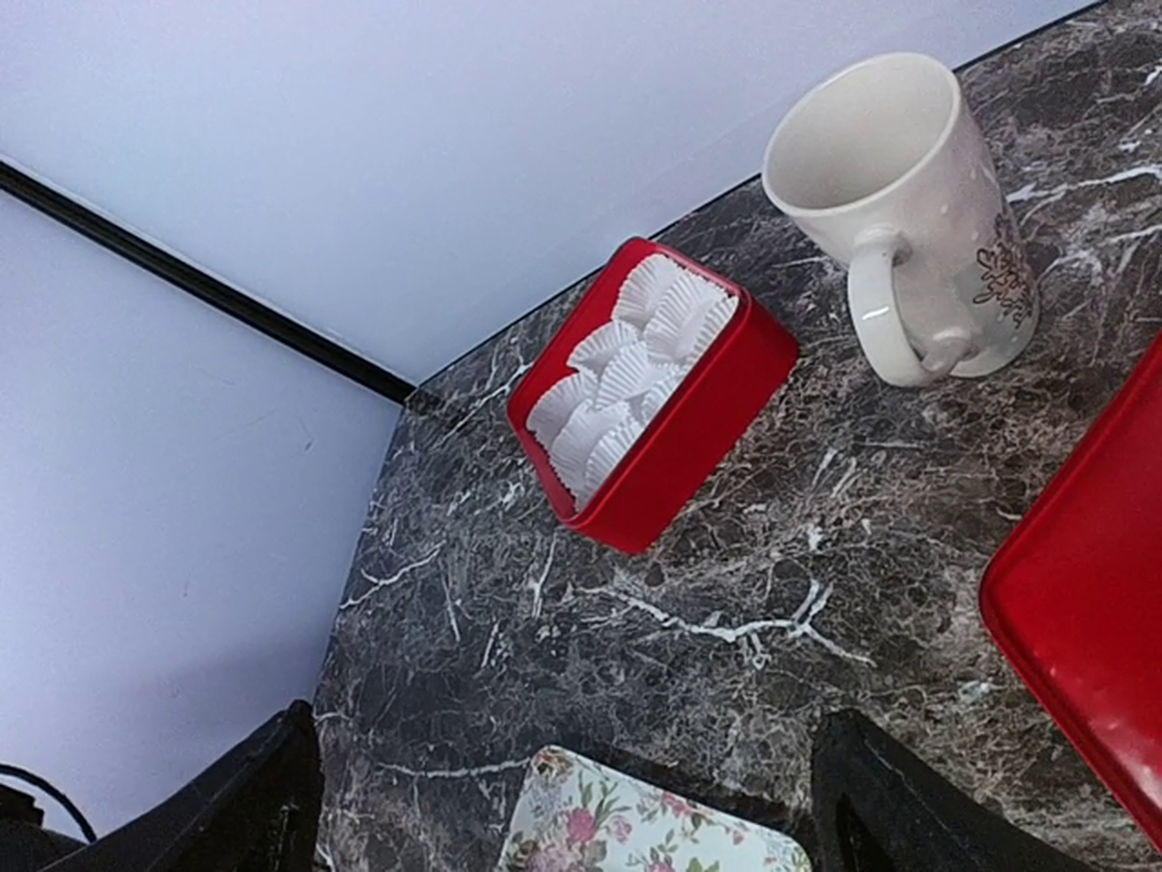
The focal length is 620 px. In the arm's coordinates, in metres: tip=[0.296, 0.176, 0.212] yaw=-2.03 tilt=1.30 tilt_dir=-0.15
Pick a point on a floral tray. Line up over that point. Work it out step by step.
Floral tray: at (583, 818)
Spot straight below the gripper: (938, 782)
Offset right in the image ≈ -0.212 m
Offset up in the image ≈ 0.021 m (as if seen from straight overhead; perspective puts the point's pixel below the landing spot)
Image right, in the arm's axes = (cos(yaw), sin(yaw)) = (cos(-2.03), sin(-2.03)) = (-0.443, -0.896)
Image up, in the arm's axes = (-sin(yaw), cos(yaw)) = (0.896, -0.443)
Move = offset right * image right + offset up * image up = -0.212 * (-0.443, -0.896) + 0.021 * (0.896, -0.443) = (0.113, 0.181) m
Target = tip + move = (0.296, 0.176) + (0.113, 0.181) = (0.409, 0.357) m
Distance to move = sqrt(0.113^2 + 0.181^2) = 0.213 m
Lined up before moving (within 0.02 m)? 0.213 >= 0.02, so no
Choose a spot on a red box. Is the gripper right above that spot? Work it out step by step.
Red box: at (752, 355)
Spot straight below the gripper: (938, 782)
Offset right in the image ≈ -0.022 m
Offset up in the image ≈ 0.246 m
Image right, in the arm's axes = (cos(yaw), sin(yaw)) = (cos(-2.03), sin(-2.03)) = (-0.443, -0.896)
Image up, in the arm's axes = (-sin(yaw), cos(yaw)) = (0.896, -0.443)
Move = offset right * image right + offset up * image up = -0.022 * (-0.443, -0.896) + 0.246 * (0.896, -0.443) = (0.230, -0.089) m
Target = tip + move = (0.296, 0.176) + (0.230, -0.089) = (0.526, 0.087) m
Distance to move = sqrt(0.230^2 + (-0.089)^2) = 0.247 m
Lined up (within 0.02 m)? 0.247 >= 0.02, so no
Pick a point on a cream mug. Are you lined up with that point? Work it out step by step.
Cream mug: at (877, 164)
Spot straight below the gripper: (938, 782)
Offset right in the image ≈ 0.099 m (as if seen from straight overhead; perspective puts the point's pixel left of the landing spot)
Offset up in the image ≈ 0.231 m
Image right, in the arm's axes = (cos(yaw), sin(yaw)) = (cos(-2.03), sin(-2.03)) = (-0.443, -0.896)
Image up, in the arm's axes = (-sin(yaw), cos(yaw)) = (0.896, -0.443)
Move = offset right * image right + offset up * image up = 0.099 * (-0.443, -0.896) + 0.231 * (0.896, -0.443) = (0.163, -0.191) m
Target = tip + move = (0.296, 0.176) + (0.163, -0.191) = (0.459, -0.015) m
Distance to move = sqrt(0.163^2 + (-0.191)^2) = 0.251 m
Lined up (within 0.02 m)? 0.251 >= 0.02, so no
